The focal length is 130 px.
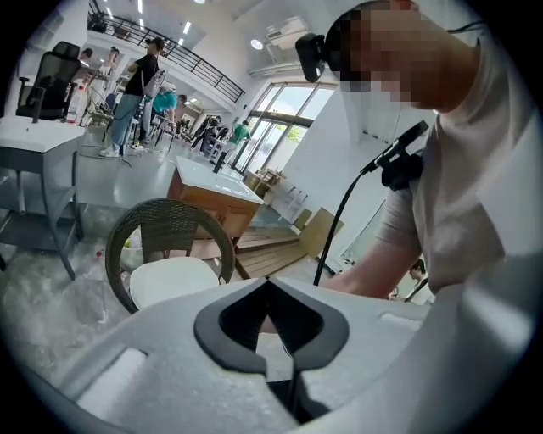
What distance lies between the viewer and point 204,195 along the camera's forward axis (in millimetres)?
650

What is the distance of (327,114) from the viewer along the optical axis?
274.4 cm

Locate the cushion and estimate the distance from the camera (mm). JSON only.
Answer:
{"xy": [170, 280], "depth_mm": 459}

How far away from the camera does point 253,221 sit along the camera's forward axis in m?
1.857

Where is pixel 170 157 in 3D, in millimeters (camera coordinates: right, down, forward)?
(-2196, -1302, 2300)

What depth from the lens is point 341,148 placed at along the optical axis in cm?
254.4

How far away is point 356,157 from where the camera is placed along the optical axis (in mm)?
2350

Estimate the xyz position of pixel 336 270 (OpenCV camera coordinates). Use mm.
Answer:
(1445, 1201, 2456)

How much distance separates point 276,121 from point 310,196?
10.851 feet

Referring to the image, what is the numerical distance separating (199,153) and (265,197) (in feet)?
10.721

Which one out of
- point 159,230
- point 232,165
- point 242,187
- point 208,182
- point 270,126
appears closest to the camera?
point 159,230

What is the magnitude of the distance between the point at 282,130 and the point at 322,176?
2.474 metres

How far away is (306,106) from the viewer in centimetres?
343.6

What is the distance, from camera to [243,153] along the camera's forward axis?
4.918 meters

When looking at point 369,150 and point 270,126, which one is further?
point 270,126

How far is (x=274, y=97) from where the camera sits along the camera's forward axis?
425.3cm

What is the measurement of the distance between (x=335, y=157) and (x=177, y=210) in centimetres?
316.7
